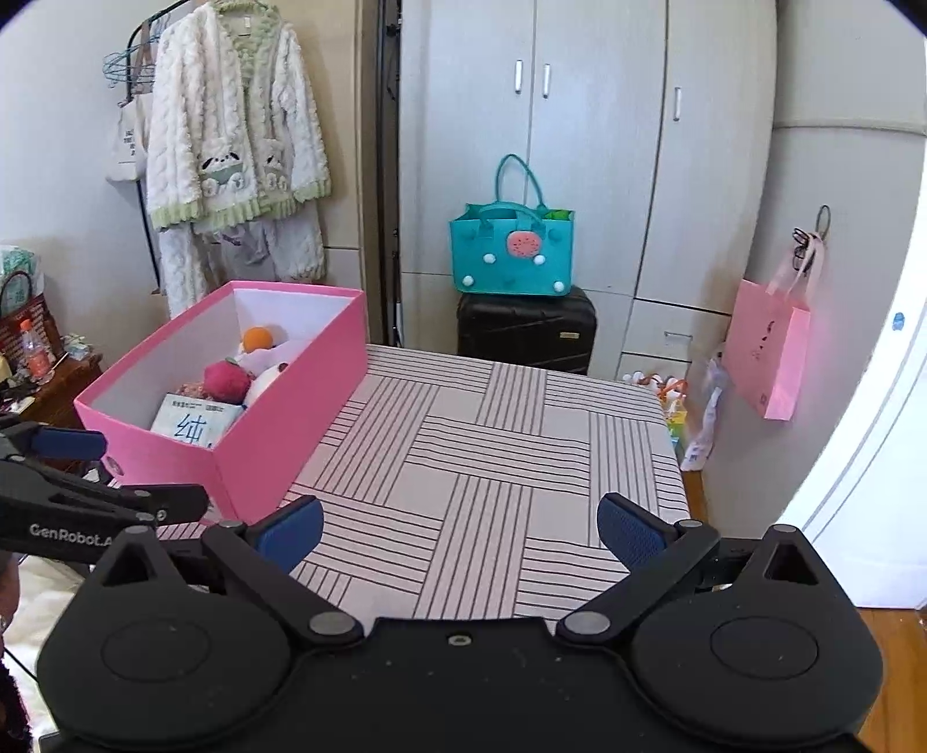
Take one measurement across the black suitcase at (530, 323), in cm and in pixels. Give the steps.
True size ≈ 35.2 cm
Opposite edges: (456, 312), (595, 333)
Size in pixels = √((595 - 456)² + (333 - 312)²) = 141 px
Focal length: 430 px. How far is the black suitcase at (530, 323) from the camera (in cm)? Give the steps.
Depth = focal length × true size / size in pixels = 430 × 35.2 / 141 = 107.3 cm
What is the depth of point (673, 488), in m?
0.396
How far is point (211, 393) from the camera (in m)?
0.388
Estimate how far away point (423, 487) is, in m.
0.390
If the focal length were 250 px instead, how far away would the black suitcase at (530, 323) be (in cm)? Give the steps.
Depth = focal length × true size / size in pixels = 250 × 35.2 / 141 = 62.4 cm
